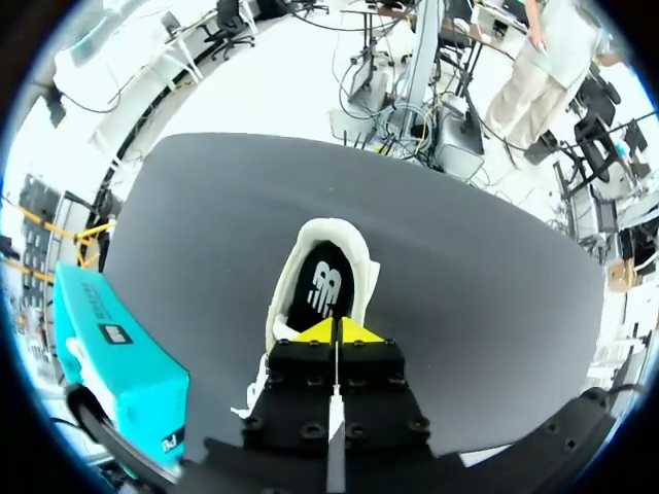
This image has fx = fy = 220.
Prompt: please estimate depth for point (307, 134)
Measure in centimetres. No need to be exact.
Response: around 123 cm

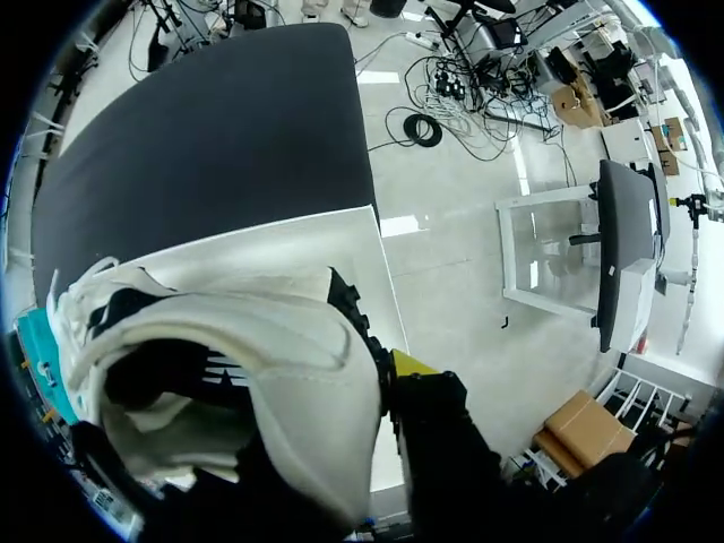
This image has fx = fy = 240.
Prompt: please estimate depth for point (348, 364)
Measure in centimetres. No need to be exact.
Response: around 8 cm

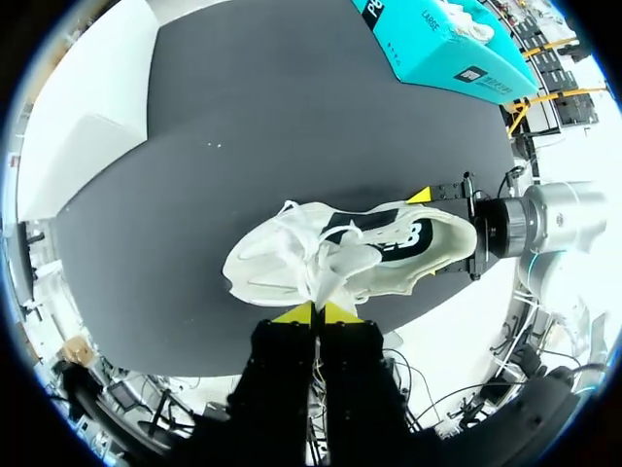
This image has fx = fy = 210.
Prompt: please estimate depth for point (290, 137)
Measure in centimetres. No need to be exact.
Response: around 24 cm

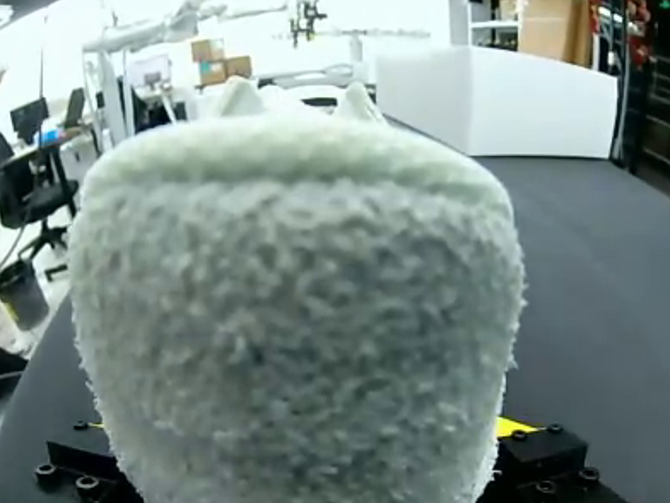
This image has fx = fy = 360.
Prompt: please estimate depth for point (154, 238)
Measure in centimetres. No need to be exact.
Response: around 4 cm

